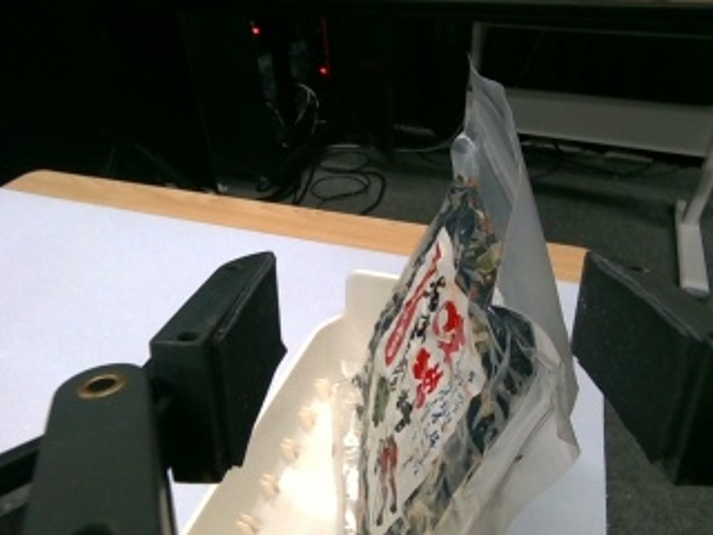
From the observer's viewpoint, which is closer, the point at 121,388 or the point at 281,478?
the point at 121,388

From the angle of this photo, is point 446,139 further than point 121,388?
Yes

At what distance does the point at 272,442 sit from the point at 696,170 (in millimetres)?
1994

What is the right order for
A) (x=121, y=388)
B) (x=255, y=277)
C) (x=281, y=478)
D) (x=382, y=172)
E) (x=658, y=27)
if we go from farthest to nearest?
1. (x=382, y=172)
2. (x=658, y=27)
3. (x=281, y=478)
4. (x=255, y=277)
5. (x=121, y=388)

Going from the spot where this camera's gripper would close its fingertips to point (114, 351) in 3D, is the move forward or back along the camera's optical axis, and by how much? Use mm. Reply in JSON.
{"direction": "forward", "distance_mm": 297}

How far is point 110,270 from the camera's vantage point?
0.493m

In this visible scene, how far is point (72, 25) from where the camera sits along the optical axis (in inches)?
53.63

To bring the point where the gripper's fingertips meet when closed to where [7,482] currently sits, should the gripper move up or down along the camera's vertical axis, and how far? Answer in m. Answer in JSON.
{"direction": "down", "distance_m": 0.019}

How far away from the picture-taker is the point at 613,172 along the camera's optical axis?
175.0cm

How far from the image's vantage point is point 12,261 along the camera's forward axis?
521 millimetres

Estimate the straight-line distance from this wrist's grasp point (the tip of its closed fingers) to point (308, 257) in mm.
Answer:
374

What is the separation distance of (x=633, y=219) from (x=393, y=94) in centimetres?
88.7

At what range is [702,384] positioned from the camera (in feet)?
0.210

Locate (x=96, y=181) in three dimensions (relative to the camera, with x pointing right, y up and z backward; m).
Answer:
(-0.354, 0.118, -0.682)

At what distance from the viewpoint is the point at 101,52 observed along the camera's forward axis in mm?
1408

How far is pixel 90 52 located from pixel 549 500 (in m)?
1.591

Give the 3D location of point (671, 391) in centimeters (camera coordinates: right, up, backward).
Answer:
(4.7, -1.8, -6.9)

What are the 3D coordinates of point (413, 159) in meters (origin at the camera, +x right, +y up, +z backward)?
(0.231, 0.436, -1.944)

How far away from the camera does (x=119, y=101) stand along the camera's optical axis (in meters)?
1.495

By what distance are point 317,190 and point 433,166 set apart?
0.467 m

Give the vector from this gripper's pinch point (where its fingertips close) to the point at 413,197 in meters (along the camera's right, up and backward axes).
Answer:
(0.190, 0.258, -1.621)

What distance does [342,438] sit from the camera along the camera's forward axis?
1.042ft

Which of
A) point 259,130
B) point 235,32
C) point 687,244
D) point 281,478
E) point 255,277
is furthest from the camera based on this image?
point 259,130

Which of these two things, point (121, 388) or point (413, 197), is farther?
point (413, 197)

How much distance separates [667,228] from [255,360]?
1.715 metres

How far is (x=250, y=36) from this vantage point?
4.930ft

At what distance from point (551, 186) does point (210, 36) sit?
1.227 m
